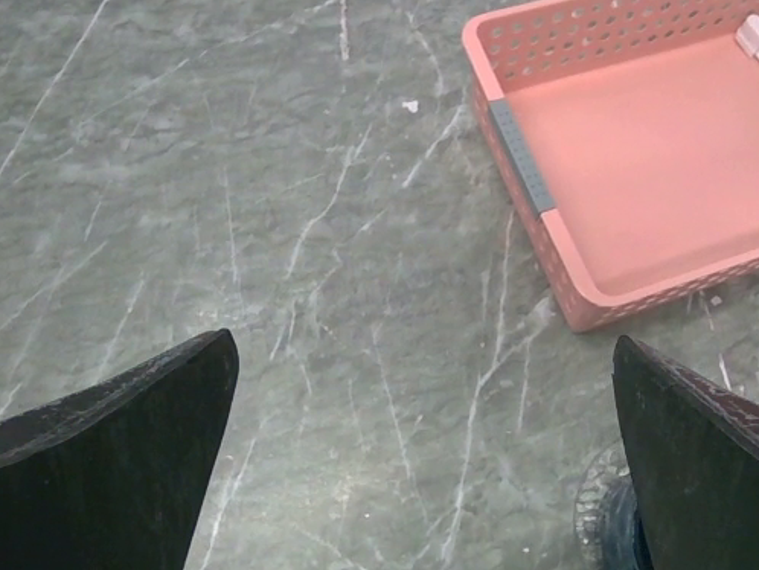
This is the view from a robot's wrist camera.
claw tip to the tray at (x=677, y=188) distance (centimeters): 38.1
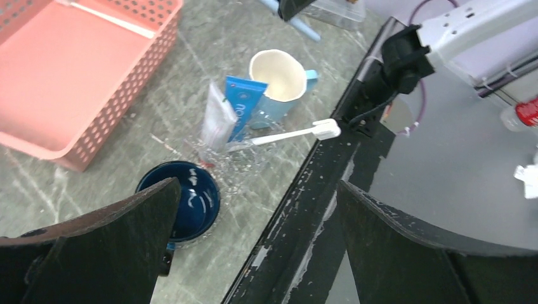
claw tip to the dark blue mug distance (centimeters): 23.4
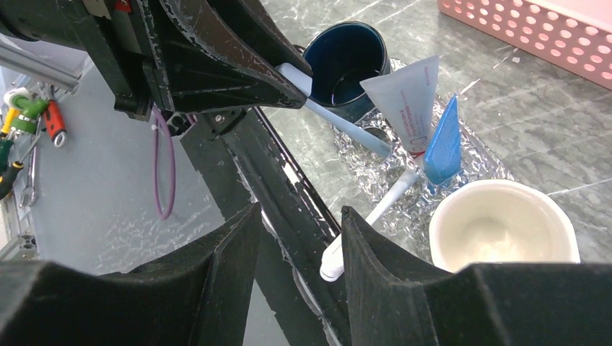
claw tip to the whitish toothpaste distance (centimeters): 11.5
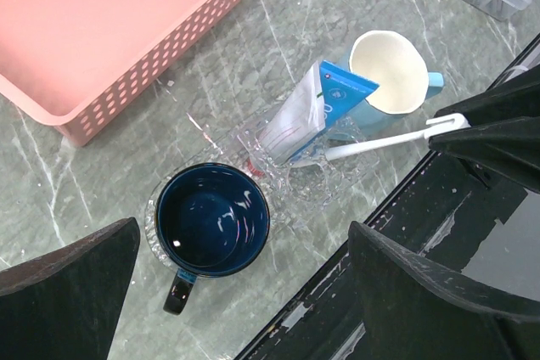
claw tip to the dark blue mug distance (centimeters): 20.4
